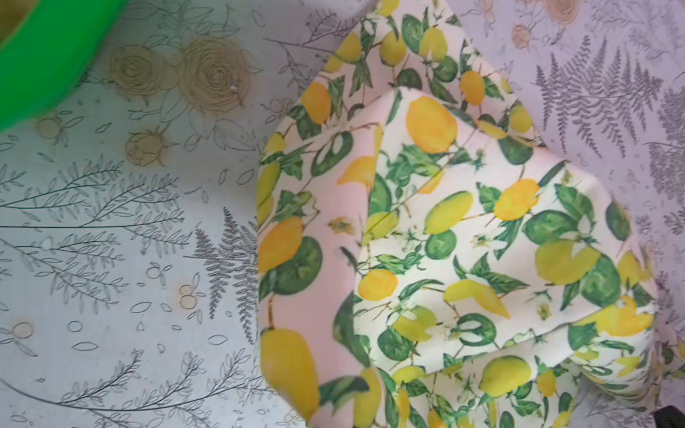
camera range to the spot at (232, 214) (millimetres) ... 209
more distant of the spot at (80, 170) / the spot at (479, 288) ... spot at (479, 288)
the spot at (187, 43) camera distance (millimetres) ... 206
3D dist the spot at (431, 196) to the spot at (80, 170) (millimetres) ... 181
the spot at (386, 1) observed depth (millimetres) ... 244
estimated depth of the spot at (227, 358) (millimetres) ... 205
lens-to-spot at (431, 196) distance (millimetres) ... 186
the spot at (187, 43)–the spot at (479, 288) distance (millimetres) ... 215
